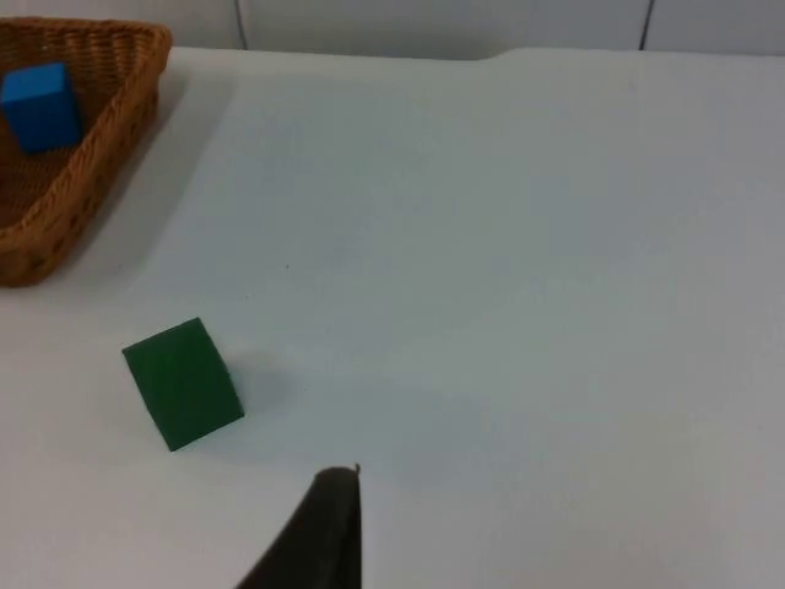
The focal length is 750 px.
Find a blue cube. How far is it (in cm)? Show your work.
Position in the image: (39, 107)
Edges: (31, 66), (49, 150)
Apparent size = √((49 − 31)² + (150 − 66)²) = 86 px
Real size ≈ 7.1 cm
Depth = focal length × real size ÷ apparent size = 750 × 7.1 ÷ 86 = 61.9 cm
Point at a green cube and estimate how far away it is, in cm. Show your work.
Position in the image: (182, 382)
Edges: (159, 333), (209, 432)
Apparent size = √((209 − 159)² + (432 − 333)²) = 111 px
Real size ≈ 6.7 cm
Depth = focal length × real size ÷ apparent size = 750 × 6.7 ÷ 111 = 45.3 cm
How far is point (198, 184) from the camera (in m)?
0.625
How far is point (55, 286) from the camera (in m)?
0.556
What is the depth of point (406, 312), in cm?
51.9
